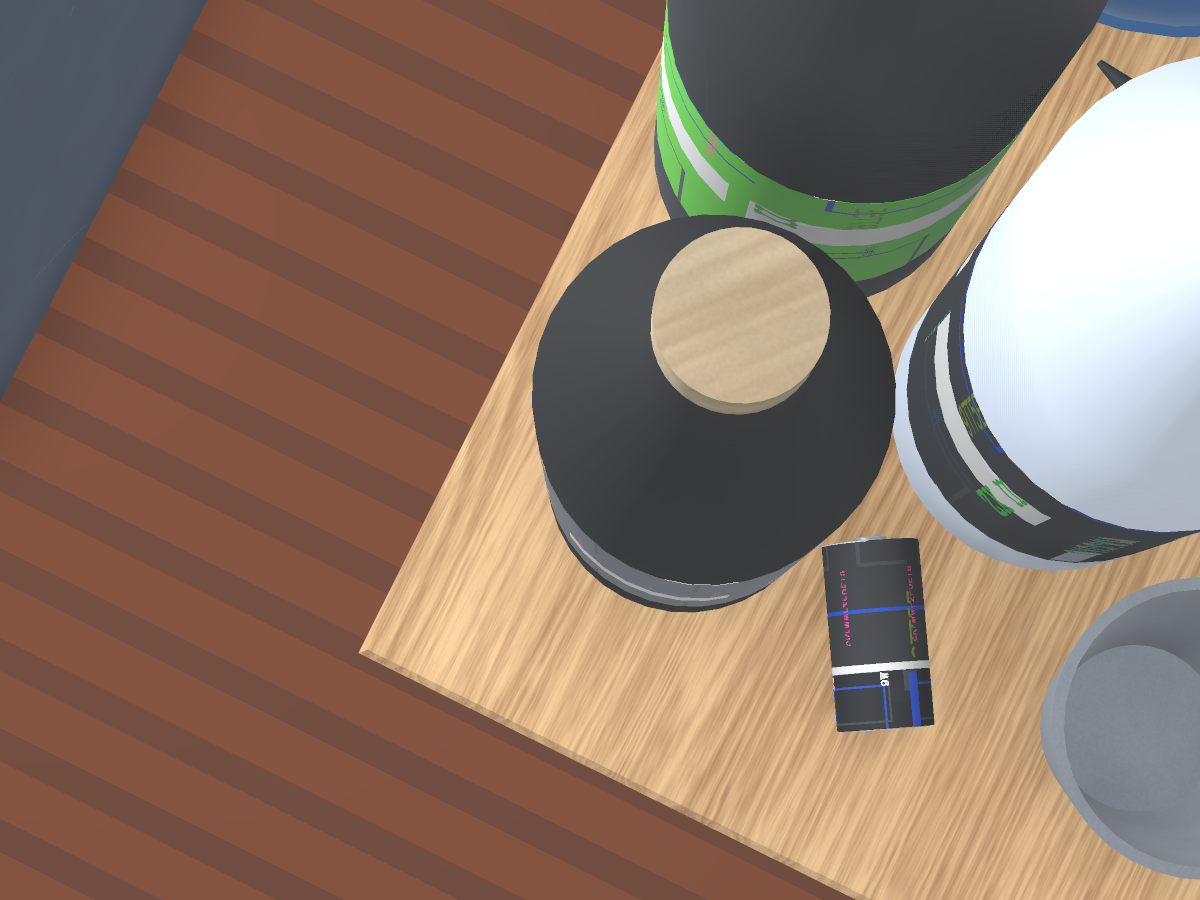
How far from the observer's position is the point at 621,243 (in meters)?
0.597

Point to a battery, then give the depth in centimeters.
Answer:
[877, 634], 75.1 centimeters

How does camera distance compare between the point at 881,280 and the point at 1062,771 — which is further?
the point at 881,280

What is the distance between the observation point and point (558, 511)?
684 mm

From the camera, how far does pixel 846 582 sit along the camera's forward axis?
2.478 feet

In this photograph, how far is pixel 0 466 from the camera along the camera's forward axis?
1458 millimetres

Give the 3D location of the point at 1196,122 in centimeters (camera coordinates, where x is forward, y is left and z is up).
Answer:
(52.4, -10.9, 6.0)

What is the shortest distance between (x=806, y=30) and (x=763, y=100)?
0.032 m

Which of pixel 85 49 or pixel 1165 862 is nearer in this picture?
pixel 1165 862

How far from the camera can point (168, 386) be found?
4.797 ft

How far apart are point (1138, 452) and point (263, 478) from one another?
3.134ft

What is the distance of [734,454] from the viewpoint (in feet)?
1.794

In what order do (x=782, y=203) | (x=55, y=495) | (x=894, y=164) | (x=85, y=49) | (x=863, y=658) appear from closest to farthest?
(x=894, y=164) < (x=782, y=203) < (x=863, y=658) < (x=85, y=49) < (x=55, y=495)

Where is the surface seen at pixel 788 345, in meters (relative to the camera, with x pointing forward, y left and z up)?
(0.481, -0.032, 0.018)

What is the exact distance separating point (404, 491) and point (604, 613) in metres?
0.687

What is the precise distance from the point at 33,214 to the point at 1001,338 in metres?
0.860

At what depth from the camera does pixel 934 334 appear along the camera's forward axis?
0.688m

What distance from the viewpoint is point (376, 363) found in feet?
4.801
